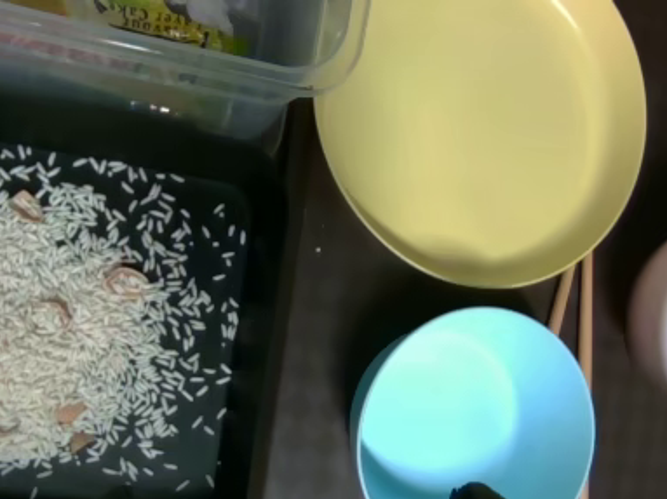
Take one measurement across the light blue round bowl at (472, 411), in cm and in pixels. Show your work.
True size ≈ 11.6 cm
Edges: (359, 475), (587, 390)
Size in the image = √((587 - 359)² + (475 - 390)²) = 243 px
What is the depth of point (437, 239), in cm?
29.5
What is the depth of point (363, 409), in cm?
24.1
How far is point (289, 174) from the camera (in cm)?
27.7
